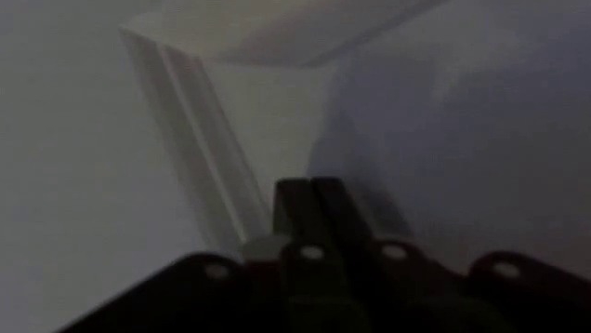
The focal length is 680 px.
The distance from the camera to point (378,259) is 13.0 centimeters.
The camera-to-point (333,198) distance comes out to 16.1 centimeters.
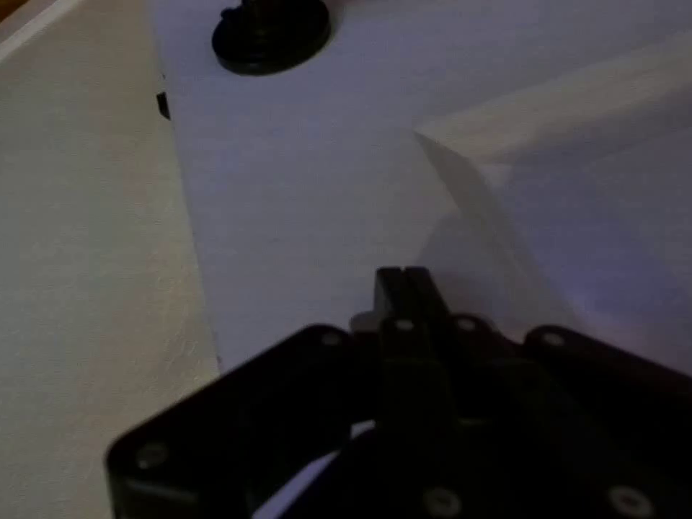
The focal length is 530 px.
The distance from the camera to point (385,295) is 15.2 centimeters.
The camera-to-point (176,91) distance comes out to 28.9 centimeters.
